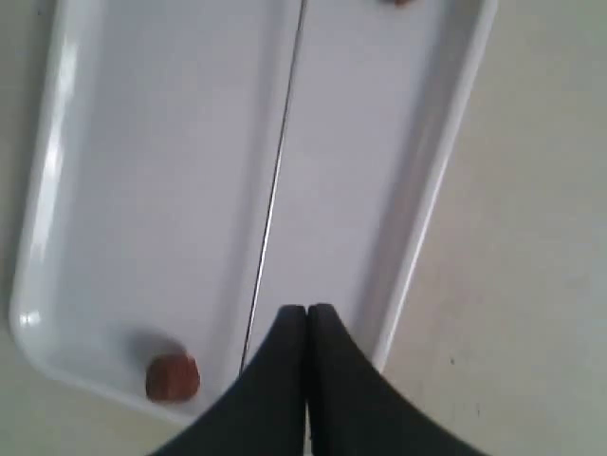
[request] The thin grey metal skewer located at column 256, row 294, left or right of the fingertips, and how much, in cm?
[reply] left 2.3
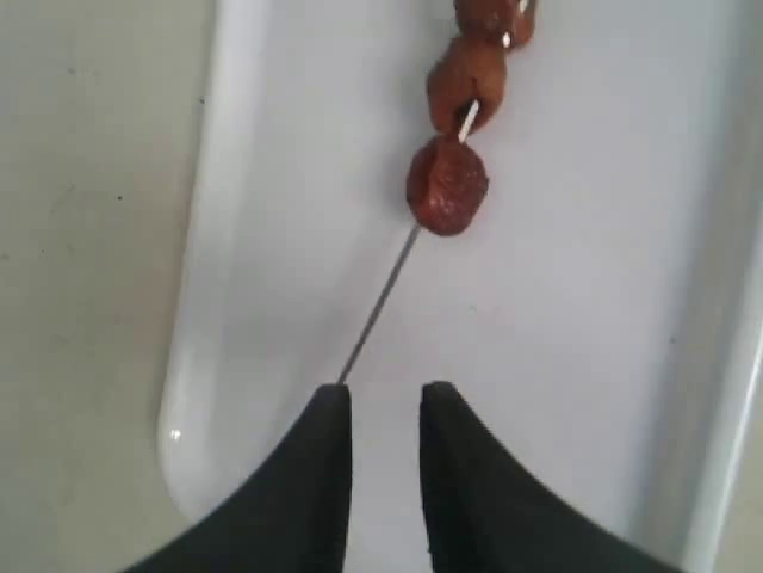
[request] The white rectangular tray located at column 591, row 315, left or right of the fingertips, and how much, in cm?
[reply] right 5.6
